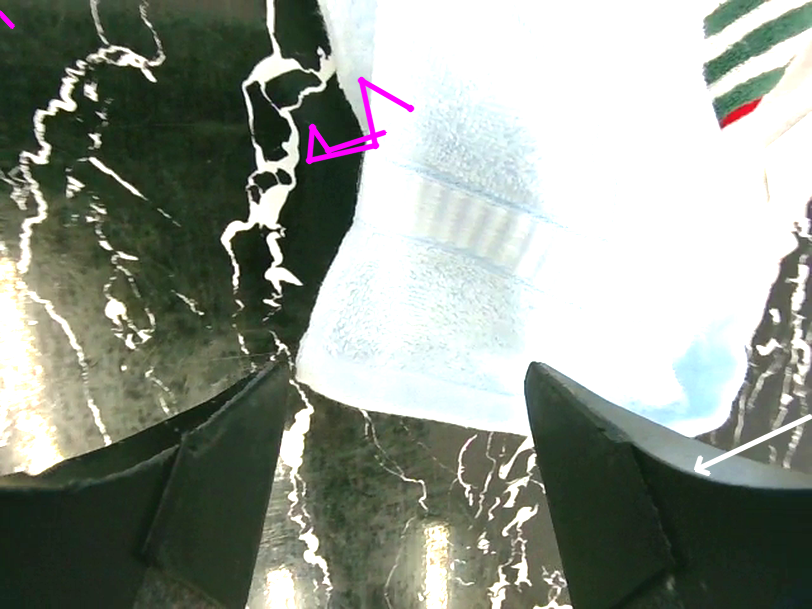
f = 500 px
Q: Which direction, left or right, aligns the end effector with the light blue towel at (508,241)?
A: right
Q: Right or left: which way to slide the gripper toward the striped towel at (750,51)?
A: right
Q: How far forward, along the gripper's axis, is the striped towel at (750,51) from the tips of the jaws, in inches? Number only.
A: 4.4
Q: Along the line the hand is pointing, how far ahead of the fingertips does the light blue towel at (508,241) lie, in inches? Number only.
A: 1.0
